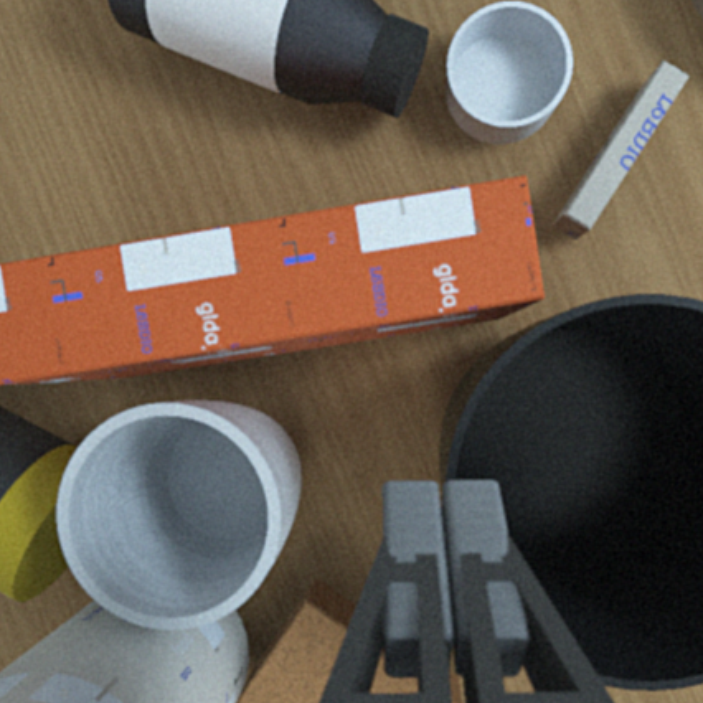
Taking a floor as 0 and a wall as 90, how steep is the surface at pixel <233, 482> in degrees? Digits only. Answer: 0
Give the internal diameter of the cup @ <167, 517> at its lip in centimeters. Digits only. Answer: 5.9
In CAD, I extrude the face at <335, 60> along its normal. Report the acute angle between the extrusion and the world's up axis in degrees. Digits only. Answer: 43
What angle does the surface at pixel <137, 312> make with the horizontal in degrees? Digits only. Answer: 0
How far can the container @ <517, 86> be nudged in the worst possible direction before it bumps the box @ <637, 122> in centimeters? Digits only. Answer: 2.2
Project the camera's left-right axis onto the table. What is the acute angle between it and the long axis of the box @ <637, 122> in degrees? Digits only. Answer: 58
